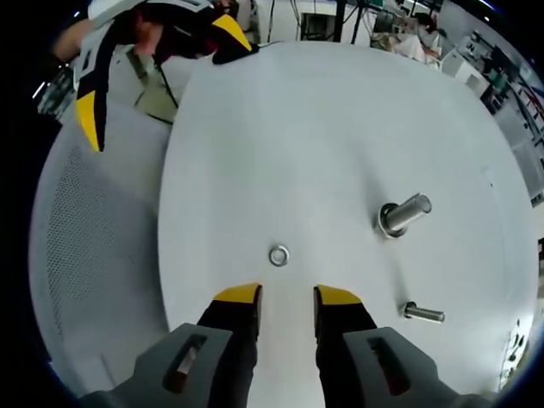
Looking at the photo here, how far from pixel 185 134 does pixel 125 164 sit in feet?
0.305

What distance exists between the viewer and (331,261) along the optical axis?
0.496 ft

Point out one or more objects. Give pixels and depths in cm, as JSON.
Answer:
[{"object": "washer", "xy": [279, 254], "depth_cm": 15.8}, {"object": "large bolt", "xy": [403, 215], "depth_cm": 11.8}]

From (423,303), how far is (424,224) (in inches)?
3.50

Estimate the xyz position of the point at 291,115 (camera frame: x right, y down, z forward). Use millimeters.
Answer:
(25, -115, 217)

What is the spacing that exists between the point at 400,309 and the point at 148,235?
0.282m

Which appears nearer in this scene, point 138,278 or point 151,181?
point 138,278

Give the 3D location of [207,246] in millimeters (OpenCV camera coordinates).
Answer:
(-62, 40, 165)

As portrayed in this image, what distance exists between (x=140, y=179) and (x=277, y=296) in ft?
0.697

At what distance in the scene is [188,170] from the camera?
199mm

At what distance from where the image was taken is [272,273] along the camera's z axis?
0.500ft

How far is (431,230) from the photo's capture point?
14.9 cm

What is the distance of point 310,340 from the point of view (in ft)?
0.415

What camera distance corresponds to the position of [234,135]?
0.210 meters

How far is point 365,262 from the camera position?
0.148 meters

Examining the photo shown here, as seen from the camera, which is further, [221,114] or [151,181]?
[221,114]

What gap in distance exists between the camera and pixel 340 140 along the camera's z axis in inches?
7.79
